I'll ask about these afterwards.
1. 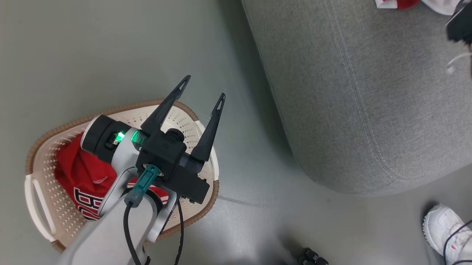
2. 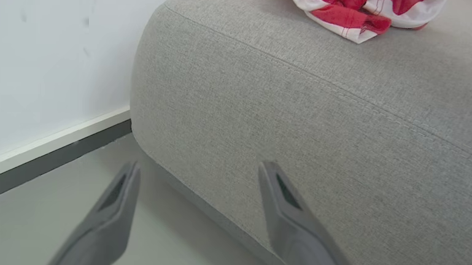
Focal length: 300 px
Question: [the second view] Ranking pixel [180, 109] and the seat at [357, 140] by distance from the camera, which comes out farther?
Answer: Pixel [180, 109]

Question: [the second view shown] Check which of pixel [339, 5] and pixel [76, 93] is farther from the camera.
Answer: Pixel [76, 93]

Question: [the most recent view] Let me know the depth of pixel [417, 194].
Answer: About 0.270 metres

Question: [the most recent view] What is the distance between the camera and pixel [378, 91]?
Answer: About 0.292 metres

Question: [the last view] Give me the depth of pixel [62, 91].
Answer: About 0.475 metres

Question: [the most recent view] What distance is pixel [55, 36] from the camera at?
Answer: About 0.427 metres

